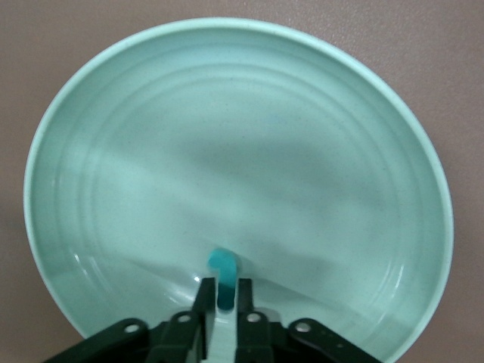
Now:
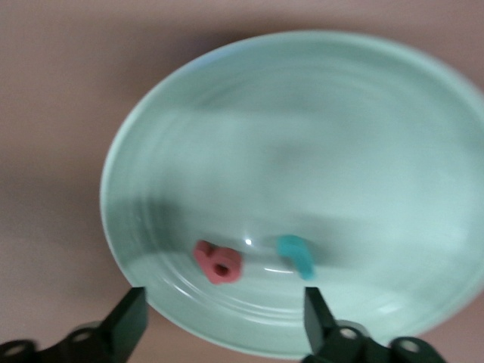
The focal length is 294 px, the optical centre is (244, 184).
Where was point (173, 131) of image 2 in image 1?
[141, 98]
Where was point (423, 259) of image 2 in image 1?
[352, 316]
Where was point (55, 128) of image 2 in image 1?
[23, 60]
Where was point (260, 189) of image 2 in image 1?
[209, 189]
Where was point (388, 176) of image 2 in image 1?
[337, 214]
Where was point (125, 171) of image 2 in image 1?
[77, 121]
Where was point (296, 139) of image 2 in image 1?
[258, 147]
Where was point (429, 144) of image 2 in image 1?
[382, 191]
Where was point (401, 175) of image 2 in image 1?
[349, 217]
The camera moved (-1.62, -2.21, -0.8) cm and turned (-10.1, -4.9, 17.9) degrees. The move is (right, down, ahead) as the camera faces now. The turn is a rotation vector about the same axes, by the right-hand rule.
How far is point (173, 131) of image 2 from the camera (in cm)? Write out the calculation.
In image 1: (141, 98)
Lens distortion: small
Without the rotation = (141, 98) rotated by (10.1, 4.9, -17.9) degrees = (133, 77)
Shift in y = 77 - 131 = -54 px
Pixels from centre = 77 - 184 = -107 px
Depth = (focal length * move down - pixels from centre * move ahead) / shift = (294 * (-2.21) - (-107) * (-0.8)) / (-54) = (-649.74 - 85.6) / (-54) = -735.34 / (-54) = 13.6 cm
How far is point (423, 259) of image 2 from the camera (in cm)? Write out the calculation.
In image 1: (352, 316)
Lens distortion: small
Without the rotation = (352, 316) rotated by (10.1, 4.9, -17.9) degrees = (402, 220)
Shift in y = 220 - 259 = -39 px
Pixels from centre = 220 - 184 = 36 px
Depth = (focal length * move down - pixels from centre * move ahead) / shift = (294 * (-2.21) - 36 * (-0.8)) / (-39) = (-649.74 - (-28.8)) / (-39) = -620.94 / (-39) = 15.9 cm
